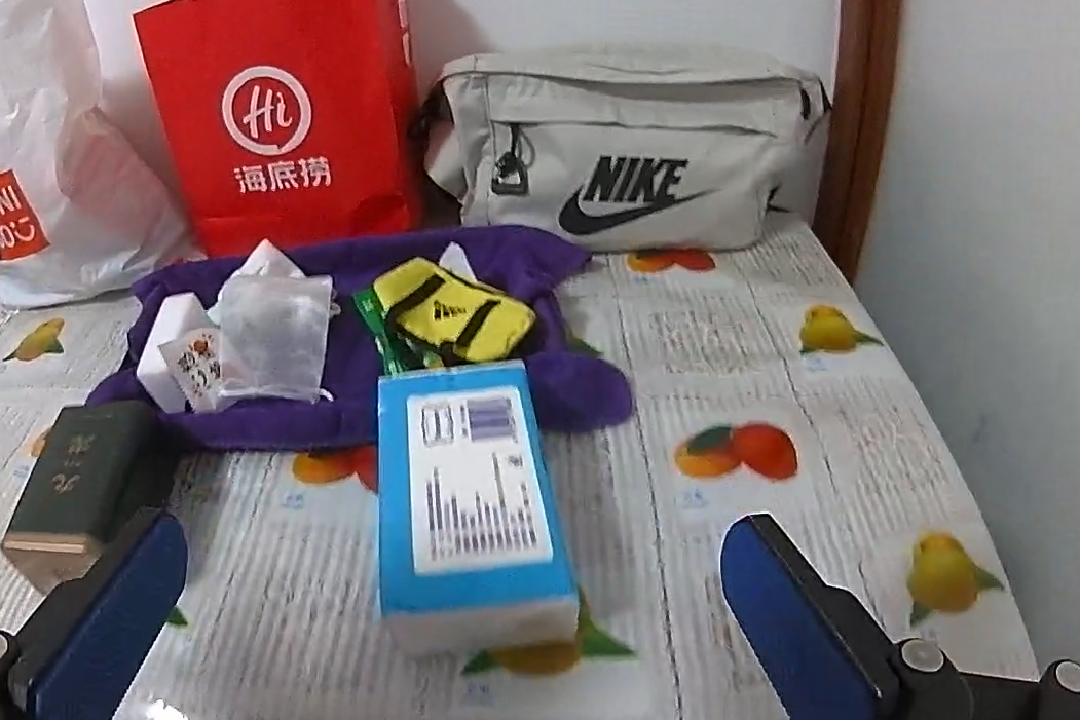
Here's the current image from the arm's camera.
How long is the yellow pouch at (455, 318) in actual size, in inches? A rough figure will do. 4 in.
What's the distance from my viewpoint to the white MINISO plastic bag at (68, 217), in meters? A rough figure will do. 0.51 m.
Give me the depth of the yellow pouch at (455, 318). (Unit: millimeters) 428 mm.
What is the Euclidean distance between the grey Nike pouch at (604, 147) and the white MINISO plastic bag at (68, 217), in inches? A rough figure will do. 19 in.
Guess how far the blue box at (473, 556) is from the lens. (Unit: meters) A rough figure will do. 0.28 m.
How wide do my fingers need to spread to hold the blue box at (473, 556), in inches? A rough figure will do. 3 in.
